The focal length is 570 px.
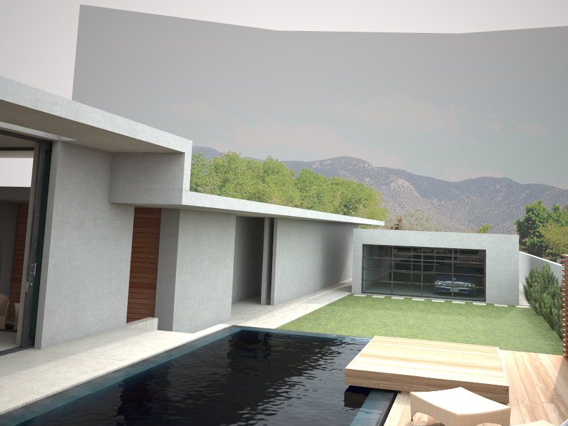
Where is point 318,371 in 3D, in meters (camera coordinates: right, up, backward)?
(0.50, -2.26, -8.40)

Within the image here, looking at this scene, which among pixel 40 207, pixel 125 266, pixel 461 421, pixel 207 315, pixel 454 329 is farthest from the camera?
pixel 454 329

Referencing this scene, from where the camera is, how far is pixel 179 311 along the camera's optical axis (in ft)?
44.0

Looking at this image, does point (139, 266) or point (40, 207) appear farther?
point (139, 266)

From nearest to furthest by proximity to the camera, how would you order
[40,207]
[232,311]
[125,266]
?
[40,207], [125,266], [232,311]

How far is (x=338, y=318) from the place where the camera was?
1755 cm

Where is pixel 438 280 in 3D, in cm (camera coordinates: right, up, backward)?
(648, -280, -2406)

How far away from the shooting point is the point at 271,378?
7928 millimetres

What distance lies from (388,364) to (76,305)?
17.6 feet

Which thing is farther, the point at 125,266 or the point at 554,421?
the point at 125,266

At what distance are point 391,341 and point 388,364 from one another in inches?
65.9

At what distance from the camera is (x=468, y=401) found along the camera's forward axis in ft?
20.2

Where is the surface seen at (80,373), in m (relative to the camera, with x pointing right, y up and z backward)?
(-2.69, -2.11, -7.86)

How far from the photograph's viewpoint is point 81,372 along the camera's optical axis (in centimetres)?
790

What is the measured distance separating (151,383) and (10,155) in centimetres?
676

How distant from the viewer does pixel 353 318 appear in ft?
57.9

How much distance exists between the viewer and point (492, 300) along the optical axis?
2324cm

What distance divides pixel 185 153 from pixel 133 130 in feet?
5.46

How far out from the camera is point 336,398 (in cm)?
712

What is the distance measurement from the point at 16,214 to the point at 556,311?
1430 centimetres

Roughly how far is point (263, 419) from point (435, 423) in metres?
1.84

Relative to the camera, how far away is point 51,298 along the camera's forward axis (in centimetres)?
933
